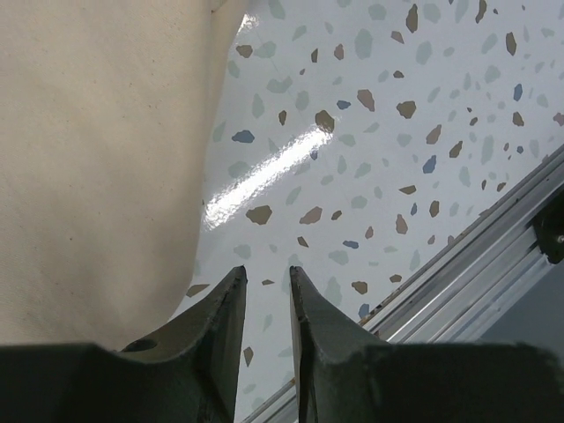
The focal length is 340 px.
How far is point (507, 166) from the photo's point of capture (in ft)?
1.135

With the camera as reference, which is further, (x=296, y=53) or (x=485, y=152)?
(x=485, y=152)

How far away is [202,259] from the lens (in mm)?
251

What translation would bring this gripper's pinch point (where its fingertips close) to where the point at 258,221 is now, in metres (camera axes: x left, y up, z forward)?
(0.014, 0.019, 0.113)

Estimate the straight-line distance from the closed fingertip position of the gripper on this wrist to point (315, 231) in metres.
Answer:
0.137

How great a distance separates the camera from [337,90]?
0.261 m

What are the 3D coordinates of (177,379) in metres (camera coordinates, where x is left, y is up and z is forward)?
(0.017, -0.026, 0.053)

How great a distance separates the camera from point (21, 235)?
0.189 m

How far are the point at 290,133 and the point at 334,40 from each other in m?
0.076

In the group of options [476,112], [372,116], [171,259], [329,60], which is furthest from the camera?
[476,112]

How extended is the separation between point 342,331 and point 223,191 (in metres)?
0.182

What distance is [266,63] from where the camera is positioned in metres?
0.238

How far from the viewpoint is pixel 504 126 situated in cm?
33.3

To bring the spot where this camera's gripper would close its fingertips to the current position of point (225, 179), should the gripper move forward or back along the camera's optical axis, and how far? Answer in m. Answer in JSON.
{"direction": "forward", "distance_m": 0.097}

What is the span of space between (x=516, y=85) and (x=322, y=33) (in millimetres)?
211

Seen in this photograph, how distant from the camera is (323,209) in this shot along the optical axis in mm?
279

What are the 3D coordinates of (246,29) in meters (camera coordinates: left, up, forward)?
(0.028, 0.123, 0.228)

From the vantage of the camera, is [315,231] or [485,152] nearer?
[315,231]

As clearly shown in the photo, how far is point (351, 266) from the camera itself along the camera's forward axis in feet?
0.990

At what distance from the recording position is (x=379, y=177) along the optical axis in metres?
0.292

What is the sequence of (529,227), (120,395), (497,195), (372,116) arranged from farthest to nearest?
(529,227) → (497,195) → (372,116) → (120,395)

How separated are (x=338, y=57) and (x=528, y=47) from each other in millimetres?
205

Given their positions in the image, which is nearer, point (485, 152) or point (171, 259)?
point (171, 259)

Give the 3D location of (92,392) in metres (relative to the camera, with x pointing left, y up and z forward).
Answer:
(0.020, -0.019, 0.036)

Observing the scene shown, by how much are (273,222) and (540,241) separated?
1.046 feet

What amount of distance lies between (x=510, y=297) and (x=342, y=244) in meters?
0.240

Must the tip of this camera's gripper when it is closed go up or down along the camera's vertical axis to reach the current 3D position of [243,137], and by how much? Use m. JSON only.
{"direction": "up", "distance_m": 0.079}
